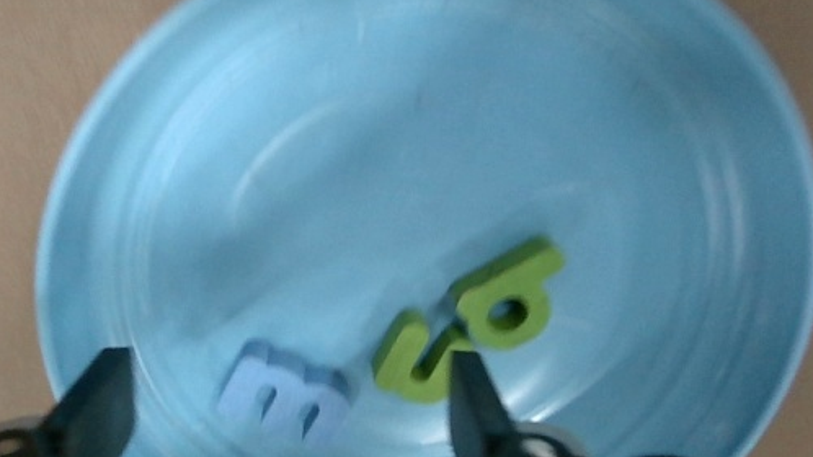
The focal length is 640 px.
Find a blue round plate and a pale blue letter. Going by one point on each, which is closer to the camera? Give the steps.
Blue round plate: at (423, 18), depth ≈ 15.8 cm
Pale blue letter: at (283, 392), depth ≈ 18.7 cm
Depths: 15.8 < 18.7
Answer: blue round plate
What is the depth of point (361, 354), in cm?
18.8
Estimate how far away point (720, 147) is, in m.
0.161
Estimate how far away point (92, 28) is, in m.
0.163
